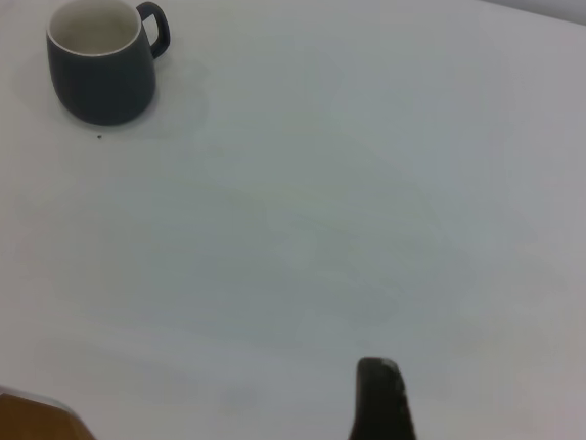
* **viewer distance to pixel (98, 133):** 23.1 inches
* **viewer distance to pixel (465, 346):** 19.8 inches
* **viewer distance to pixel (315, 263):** 21.0 inches
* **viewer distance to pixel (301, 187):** 22.6 inches
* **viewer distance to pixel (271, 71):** 25.6 inches
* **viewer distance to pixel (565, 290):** 21.2 inches
